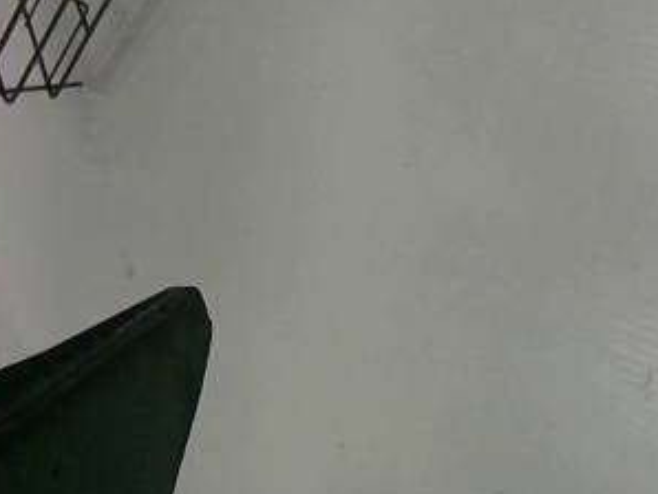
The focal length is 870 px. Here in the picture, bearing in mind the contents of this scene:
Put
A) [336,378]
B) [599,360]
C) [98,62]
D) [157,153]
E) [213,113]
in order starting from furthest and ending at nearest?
[98,62] > [157,153] > [213,113] > [336,378] > [599,360]

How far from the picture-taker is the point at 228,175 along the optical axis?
1.612ft

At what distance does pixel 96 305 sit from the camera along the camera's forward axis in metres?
0.607

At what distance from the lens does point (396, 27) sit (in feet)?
1.283

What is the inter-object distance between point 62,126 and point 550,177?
418 mm

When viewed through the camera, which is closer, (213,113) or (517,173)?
(517,173)

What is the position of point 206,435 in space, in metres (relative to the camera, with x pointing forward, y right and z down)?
(0.511, -0.066, 0.105)

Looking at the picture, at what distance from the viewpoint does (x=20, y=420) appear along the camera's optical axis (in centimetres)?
9.6

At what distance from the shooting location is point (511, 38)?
342mm

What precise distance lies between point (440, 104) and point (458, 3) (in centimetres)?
4.4

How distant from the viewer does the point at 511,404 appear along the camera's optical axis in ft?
1.139

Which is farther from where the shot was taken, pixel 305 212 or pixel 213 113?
pixel 213 113

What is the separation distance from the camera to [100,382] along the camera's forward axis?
0.114m

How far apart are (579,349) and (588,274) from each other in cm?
2.9

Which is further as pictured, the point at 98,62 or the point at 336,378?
the point at 98,62

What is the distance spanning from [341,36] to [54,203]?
31.5 cm

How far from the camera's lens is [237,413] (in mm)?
488

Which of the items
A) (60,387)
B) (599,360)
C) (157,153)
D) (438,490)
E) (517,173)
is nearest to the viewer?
(60,387)

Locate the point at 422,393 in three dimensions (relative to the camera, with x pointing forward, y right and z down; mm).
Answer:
(384, 42, 64)

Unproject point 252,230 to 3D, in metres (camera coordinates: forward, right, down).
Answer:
(0.476, -0.039, -0.009)

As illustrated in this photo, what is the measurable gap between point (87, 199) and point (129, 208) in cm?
5.7

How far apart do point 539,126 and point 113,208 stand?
0.337 metres

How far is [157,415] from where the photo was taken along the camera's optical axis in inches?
5.26
